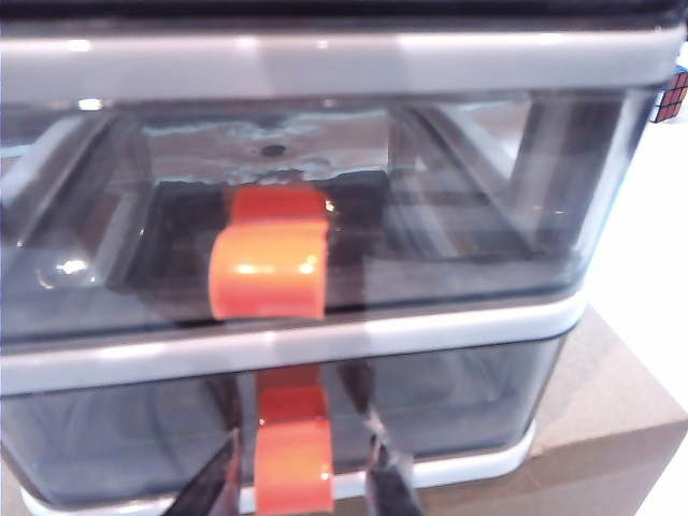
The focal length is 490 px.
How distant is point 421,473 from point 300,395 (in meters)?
0.05

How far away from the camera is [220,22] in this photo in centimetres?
7.3

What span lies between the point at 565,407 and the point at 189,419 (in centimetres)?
10.7

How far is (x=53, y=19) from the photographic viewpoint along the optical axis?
0.07 metres

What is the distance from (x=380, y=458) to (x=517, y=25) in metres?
0.08

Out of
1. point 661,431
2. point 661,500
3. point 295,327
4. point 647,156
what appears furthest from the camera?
point 647,156

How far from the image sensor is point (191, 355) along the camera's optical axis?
99mm

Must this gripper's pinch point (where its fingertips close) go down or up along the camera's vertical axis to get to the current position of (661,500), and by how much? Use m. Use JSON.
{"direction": "down", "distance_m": 0.069}

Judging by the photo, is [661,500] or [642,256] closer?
[661,500]

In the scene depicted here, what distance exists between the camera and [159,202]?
0.292 ft

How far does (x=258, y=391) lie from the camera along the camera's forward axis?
0.358 ft

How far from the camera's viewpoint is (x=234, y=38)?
0.07 metres

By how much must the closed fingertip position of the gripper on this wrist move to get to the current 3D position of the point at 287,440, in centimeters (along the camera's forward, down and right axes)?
(0.7, 0.0, -0.4)

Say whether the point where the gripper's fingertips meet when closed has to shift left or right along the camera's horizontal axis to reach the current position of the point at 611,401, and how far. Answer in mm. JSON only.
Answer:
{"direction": "right", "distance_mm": 87}

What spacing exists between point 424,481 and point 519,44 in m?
0.11

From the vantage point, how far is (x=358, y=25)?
76 mm

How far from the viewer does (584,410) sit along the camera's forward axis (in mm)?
145

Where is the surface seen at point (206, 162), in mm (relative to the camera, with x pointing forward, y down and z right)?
(88, -17, -26)

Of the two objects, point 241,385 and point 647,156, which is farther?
point 647,156

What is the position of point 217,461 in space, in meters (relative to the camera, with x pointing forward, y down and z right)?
(0.086, 0.035, -0.024)

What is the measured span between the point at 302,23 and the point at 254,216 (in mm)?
33

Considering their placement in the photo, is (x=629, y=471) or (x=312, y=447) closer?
(x=312, y=447)

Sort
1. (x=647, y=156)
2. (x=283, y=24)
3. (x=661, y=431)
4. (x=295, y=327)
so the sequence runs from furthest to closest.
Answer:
(x=647, y=156) > (x=661, y=431) > (x=295, y=327) > (x=283, y=24)

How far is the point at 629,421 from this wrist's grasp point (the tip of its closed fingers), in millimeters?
101

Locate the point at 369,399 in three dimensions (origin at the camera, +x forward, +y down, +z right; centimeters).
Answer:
(11.6, 3.3, 0.4)

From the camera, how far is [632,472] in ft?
0.49

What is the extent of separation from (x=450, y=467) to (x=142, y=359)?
0.279ft
